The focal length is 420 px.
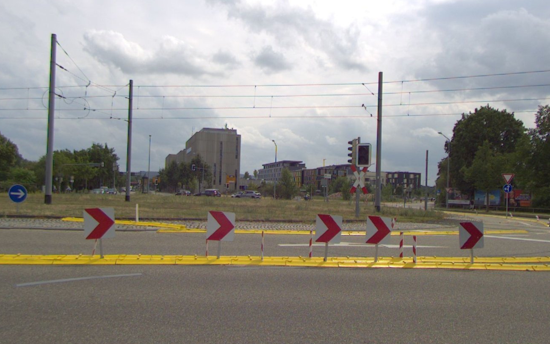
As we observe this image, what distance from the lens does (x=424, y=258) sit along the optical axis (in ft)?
28.4

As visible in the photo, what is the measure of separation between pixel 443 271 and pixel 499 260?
80.3 inches

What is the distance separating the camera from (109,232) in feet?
22.8

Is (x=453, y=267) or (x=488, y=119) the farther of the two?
(x=488, y=119)

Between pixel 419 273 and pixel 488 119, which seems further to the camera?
pixel 488 119

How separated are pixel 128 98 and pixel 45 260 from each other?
25532mm

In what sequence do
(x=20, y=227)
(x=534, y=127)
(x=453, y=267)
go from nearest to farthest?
1. (x=453, y=267)
2. (x=20, y=227)
3. (x=534, y=127)

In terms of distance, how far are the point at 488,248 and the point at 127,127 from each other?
25815 mm

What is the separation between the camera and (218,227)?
745 centimetres

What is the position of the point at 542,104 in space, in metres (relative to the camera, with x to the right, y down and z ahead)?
(29.27, -7.12, 47.46)

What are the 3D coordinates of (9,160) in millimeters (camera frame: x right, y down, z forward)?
(-40130, -1694, 61082)

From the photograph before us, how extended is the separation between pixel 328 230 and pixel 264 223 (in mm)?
6646

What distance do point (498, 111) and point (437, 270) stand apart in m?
73.6

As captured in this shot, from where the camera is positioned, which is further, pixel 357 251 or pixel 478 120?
pixel 478 120

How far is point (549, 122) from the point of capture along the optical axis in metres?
48.2

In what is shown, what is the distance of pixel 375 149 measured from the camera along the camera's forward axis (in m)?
27.0

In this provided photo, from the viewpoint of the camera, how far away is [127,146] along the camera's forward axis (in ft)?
99.6

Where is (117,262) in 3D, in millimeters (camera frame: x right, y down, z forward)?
(-2673, 1461, 6878)

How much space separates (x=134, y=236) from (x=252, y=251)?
360 centimetres

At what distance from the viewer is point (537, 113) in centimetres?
4817

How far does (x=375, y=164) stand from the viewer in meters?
26.9

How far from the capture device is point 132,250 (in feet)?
27.9

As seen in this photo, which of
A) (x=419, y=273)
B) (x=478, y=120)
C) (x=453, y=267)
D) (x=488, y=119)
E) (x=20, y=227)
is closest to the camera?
(x=419, y=273)
